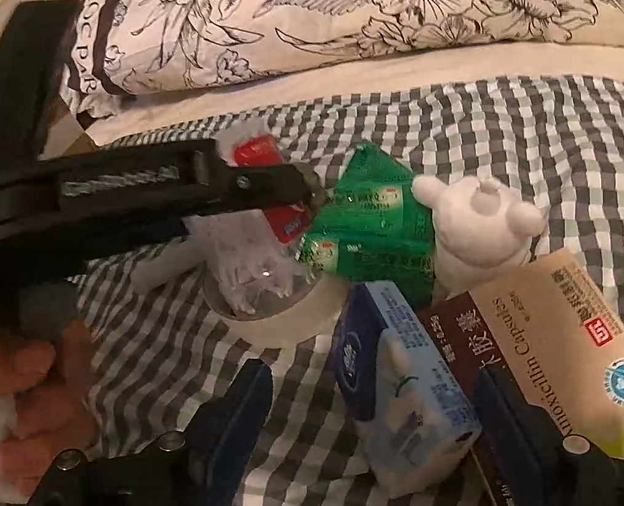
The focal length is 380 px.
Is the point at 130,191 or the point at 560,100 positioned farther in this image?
the point at 560,100

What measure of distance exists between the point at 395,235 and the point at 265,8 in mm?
337

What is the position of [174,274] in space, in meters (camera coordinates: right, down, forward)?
(-0.099, 0.014, 0.261)

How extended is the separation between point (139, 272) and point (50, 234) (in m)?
0.189

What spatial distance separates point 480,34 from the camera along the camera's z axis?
12.56 inches

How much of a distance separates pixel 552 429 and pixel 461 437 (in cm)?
2.7

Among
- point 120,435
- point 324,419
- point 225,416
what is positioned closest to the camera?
point 225,416

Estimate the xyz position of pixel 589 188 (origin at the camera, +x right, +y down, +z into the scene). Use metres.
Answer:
(0.153, -0.039, 0.170)

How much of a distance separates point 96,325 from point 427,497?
0.261 meters

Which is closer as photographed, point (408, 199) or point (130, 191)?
point (130, 191)

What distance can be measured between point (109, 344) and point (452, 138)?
278 millimetres

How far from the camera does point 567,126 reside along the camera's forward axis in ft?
0.671

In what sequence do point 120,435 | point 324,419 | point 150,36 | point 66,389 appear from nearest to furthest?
point 66,389 < point 324,419 < point 120,435 < point 150,36

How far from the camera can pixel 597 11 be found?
25.0 cm

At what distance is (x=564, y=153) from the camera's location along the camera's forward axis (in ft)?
0.638

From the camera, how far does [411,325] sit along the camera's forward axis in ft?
0.400

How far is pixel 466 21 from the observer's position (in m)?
0.307

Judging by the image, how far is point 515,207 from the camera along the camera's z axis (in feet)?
0.421

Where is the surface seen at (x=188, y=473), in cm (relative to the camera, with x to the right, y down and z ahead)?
(-2.8, 4.5, 6.8)

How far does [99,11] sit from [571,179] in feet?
2.097

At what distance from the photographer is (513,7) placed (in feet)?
0.929

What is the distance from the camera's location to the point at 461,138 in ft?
0.771

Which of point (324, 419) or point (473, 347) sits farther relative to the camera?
point (324, 419)
